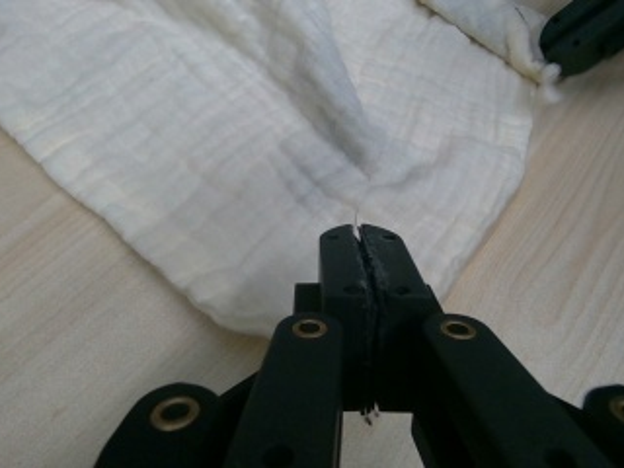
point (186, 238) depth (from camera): 0.147 metres.
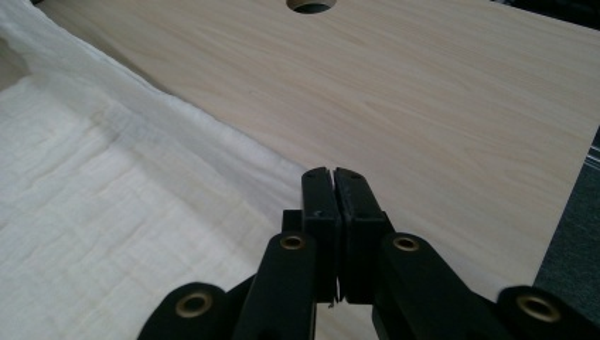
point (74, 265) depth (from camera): 0.174 metres.
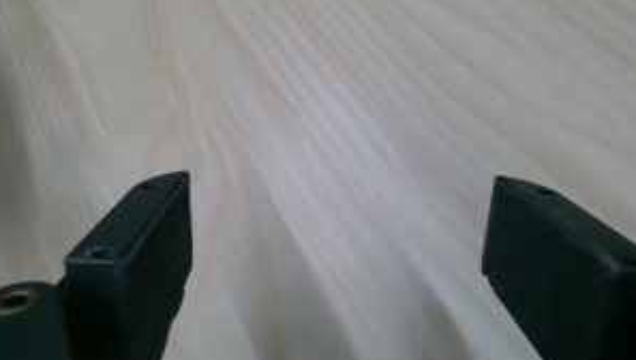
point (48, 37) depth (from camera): 0.181 metres.
